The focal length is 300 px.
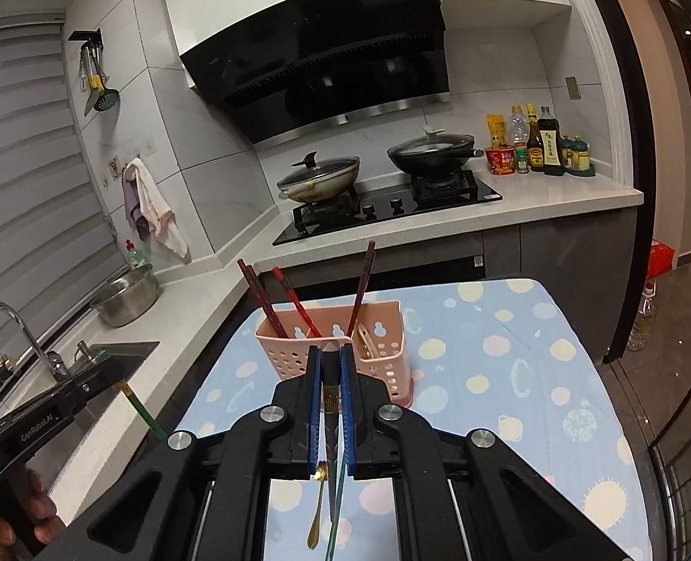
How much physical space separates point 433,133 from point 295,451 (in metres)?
1.006

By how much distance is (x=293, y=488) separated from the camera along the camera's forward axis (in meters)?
0.307

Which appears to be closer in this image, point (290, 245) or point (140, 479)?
point (140, 479)

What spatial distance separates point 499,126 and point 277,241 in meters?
1.048

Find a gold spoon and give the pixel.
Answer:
(318, 508)

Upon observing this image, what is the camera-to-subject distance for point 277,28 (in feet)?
2.268

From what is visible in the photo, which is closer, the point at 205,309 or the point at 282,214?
the point at 205,309

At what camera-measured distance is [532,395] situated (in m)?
0.326

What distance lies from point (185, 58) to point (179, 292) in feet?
2.778

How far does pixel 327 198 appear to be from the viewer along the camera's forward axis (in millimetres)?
1085

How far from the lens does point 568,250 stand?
73.6 centimetres

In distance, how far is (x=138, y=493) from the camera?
0.040 m

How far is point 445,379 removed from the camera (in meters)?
0.403

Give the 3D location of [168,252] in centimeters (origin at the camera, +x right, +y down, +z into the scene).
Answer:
(-64.0, -10.3, 94.6)

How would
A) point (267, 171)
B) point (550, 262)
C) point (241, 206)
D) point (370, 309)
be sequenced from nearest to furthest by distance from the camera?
point (370, 309)
point (550, 262)
point (241, 206)
point (267, 171)

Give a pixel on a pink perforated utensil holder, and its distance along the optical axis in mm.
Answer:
(382, 347), 402 mm

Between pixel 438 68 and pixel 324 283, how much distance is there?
0.926 meters

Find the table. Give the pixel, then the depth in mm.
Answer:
(523, 368), 370 mm

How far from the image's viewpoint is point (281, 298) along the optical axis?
3.172ft

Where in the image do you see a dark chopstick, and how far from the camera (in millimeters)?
[331,382], 106 millimeters

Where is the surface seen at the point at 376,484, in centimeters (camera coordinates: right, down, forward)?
(3.9, 23.9, 29.2)
